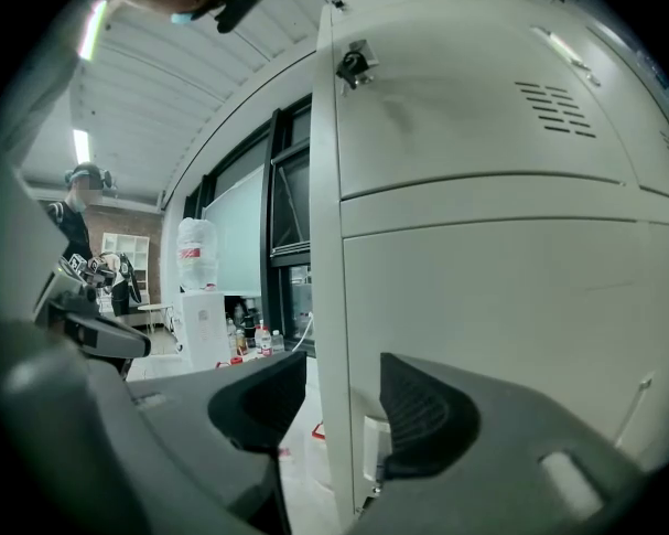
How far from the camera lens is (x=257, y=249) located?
54.57 inches

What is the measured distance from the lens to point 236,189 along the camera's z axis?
1650mm

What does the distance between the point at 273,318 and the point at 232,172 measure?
2.02m

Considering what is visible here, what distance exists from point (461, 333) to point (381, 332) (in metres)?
0.05

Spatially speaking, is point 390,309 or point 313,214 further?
point 313,214

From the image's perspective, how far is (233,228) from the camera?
162.3cm

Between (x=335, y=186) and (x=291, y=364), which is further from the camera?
(x=335, y=186)

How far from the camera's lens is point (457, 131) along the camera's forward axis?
0.08 metres

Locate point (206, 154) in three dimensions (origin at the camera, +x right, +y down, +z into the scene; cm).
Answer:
(-178.5, -156.3, 173.9)

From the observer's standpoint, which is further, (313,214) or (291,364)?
(313,214)

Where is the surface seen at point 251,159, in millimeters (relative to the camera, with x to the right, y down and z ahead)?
(-975, -1267, 1654)

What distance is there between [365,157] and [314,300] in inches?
4.86

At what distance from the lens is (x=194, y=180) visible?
7.179ft

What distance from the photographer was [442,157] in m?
0.09

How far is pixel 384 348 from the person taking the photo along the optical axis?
106mm

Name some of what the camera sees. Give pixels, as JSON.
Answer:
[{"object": "door", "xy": [505, 308]}]

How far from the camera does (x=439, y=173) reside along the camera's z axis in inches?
3.61

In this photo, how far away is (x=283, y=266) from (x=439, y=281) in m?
1.16
